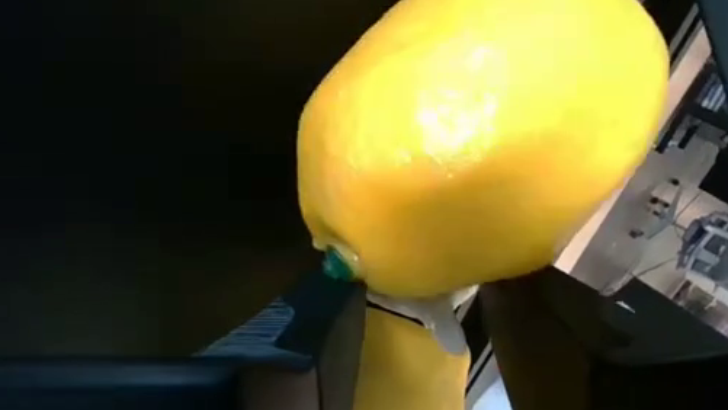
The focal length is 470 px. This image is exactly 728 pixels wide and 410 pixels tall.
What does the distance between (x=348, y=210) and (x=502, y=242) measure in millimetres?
24

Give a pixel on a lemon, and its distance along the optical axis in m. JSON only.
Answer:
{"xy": [478, 118], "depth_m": 0.063}

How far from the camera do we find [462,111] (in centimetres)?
6.4

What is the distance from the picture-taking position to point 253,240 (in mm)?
105

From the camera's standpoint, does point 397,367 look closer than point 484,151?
No

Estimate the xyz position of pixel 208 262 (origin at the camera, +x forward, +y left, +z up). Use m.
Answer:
(0.101, 0.032, -0.012)

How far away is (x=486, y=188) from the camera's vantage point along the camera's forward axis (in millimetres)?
65

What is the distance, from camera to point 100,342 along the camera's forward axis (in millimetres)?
97

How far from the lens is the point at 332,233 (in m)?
0.079

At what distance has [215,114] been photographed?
8.2 centimetres

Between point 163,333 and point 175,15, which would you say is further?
point 163,333

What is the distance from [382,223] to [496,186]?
18 millimetres

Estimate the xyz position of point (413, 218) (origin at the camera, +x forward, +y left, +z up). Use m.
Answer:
(0.070, -0.007, -0.002)

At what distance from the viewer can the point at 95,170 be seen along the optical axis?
7.6 cm

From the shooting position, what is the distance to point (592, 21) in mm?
61

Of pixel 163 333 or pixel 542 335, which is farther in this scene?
pixel 163 333

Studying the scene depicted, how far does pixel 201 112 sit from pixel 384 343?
58mm

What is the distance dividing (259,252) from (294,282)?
1.8cm
